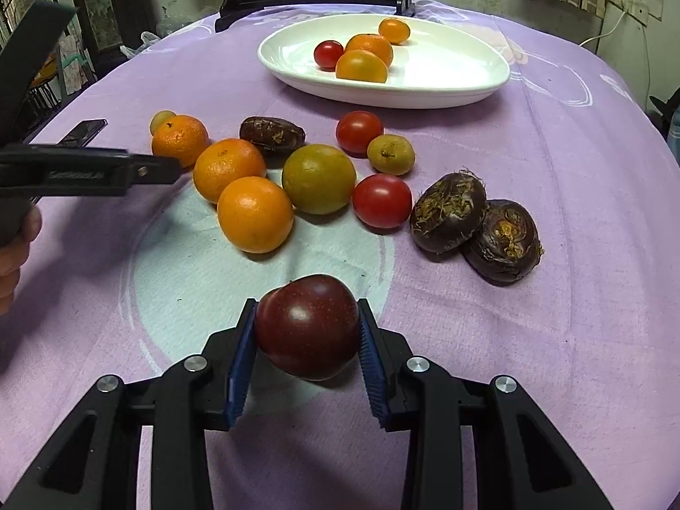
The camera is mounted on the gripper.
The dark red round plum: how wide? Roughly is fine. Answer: 4 cm
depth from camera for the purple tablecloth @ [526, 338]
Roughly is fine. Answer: 11 cm
